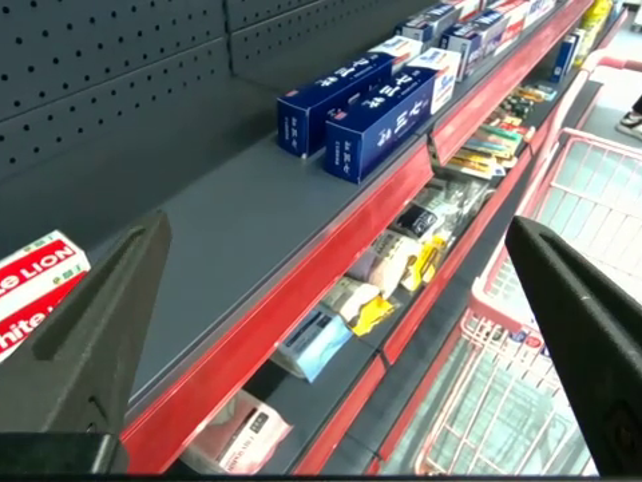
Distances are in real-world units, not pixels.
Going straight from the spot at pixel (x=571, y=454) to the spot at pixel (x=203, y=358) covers 1.201 metres.
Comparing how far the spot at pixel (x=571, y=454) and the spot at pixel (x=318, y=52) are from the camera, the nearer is the spot at pixel (x=318, y=52).
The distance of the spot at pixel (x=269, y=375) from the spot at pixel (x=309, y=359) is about 0.078 metres.
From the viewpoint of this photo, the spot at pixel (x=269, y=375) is 0.735 metres away.
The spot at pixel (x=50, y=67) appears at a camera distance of 0.444 metres.
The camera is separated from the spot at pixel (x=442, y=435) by 1.146 metres.
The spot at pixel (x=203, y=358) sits 0.277 metres from the camera.
